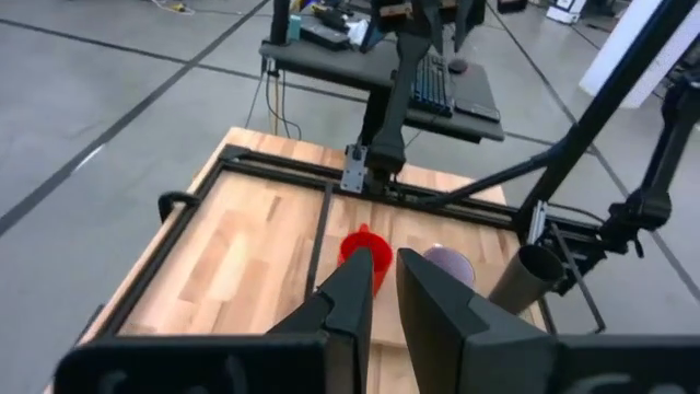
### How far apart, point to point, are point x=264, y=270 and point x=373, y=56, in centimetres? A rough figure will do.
Around 82 centimetres, point to point.

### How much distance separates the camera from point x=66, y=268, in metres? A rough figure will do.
The camera is 1.51 metres from point x=66, y=268.

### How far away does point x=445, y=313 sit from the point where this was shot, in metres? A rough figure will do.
It's roughly 0.07 metres from the lens.

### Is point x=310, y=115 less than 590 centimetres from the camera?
yes

